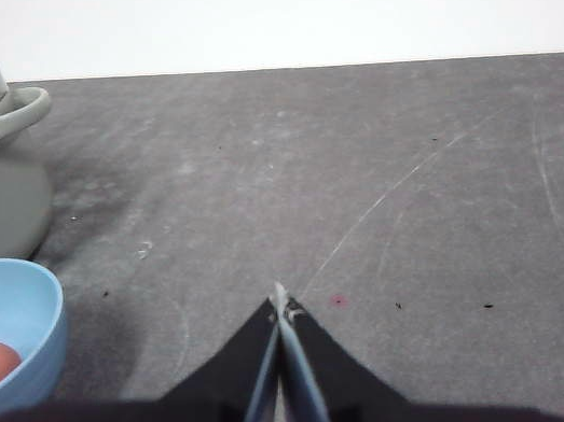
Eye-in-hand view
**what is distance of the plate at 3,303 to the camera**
29 cm

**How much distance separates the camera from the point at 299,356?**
10 cm

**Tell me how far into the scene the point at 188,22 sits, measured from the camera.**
74 cm

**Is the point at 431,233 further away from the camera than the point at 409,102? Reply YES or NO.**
NO

